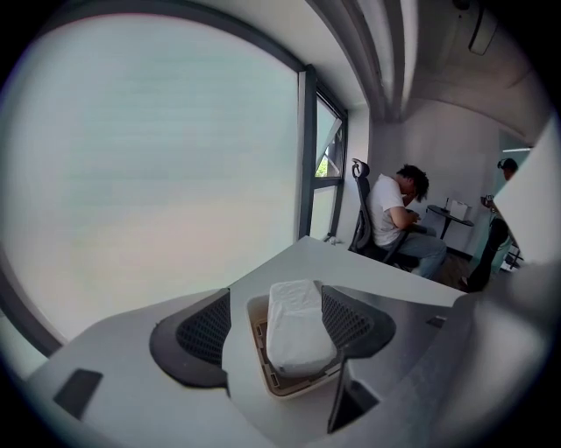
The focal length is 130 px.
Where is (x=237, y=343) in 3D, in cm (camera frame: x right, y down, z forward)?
(-6.0, 17.8, 15.2)

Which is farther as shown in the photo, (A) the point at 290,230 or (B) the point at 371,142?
(B) the point at 371,142

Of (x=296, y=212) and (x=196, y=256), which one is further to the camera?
(x=296, y=212)

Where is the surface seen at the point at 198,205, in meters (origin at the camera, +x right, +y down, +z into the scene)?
(-0.304, -0.073, 0.463)

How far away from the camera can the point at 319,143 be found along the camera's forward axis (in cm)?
120.5

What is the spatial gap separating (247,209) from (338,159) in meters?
1.371

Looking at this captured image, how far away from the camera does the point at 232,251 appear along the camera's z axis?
0.646 meters

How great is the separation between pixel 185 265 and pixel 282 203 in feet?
2.126

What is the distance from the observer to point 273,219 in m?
0.824

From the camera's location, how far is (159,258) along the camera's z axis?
384 millimetres

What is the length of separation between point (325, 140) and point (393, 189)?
3.054 ft

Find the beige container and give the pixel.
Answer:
(292, 388)

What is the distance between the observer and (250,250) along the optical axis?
74.0 cm

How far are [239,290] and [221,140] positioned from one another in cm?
53.7

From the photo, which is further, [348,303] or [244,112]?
[244,112]

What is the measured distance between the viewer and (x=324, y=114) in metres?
1.093

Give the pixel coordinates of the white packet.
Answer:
(296, 329)

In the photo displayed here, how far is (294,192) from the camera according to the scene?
928mm

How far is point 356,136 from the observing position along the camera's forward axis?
1.223 meters
